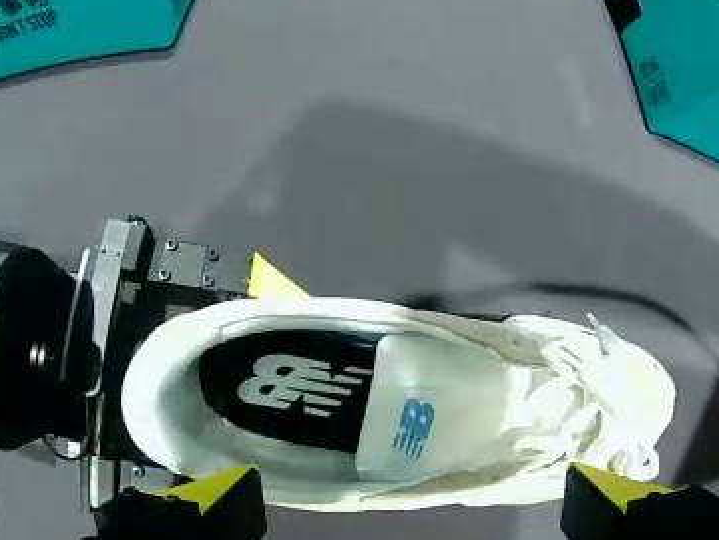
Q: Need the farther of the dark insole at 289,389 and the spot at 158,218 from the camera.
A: The spot at 158,218
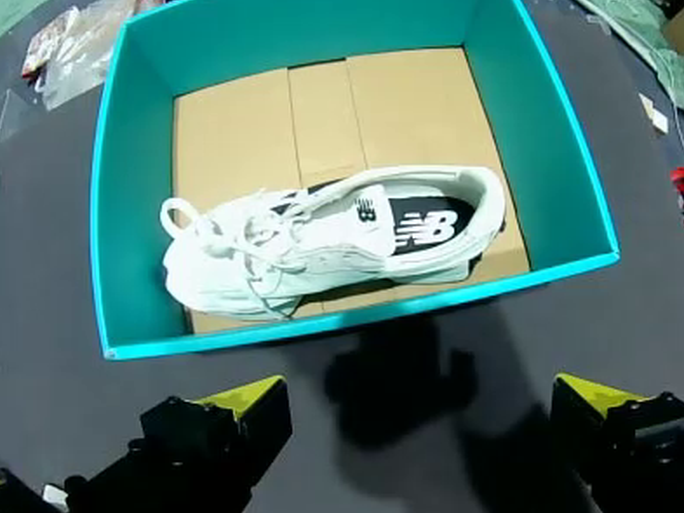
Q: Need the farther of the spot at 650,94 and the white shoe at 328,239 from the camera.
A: The spot at 650,94
